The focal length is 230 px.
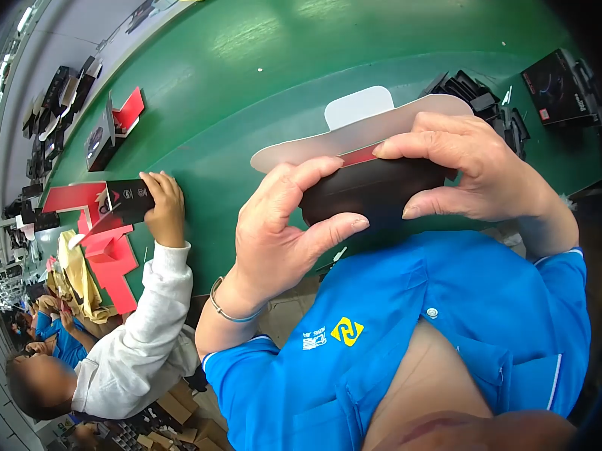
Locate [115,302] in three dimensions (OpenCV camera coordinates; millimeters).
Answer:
(-577, 236, 520)

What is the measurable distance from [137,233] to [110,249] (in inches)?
5.58

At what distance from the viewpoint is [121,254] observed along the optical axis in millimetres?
461

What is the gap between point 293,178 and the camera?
0.139 metres

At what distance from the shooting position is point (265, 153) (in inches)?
6.18

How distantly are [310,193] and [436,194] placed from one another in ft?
0.289

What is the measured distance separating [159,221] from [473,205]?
406 mm

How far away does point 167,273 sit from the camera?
337 mm

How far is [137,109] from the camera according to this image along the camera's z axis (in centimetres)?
40.2

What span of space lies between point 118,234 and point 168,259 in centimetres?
28.0

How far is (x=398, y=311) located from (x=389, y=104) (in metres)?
0.173

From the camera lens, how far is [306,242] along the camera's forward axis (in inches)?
6.28

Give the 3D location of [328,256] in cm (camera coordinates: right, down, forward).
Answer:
(4.3, 4.6, 35.0)

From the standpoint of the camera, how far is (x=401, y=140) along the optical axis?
0.394ft

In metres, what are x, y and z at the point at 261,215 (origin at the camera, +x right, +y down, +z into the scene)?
(-0.024, -0.007, 0.140)

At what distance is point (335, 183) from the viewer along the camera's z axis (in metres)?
0.156

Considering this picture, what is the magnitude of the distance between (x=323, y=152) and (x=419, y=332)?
6.51 inches

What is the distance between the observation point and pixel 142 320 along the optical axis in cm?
33.3
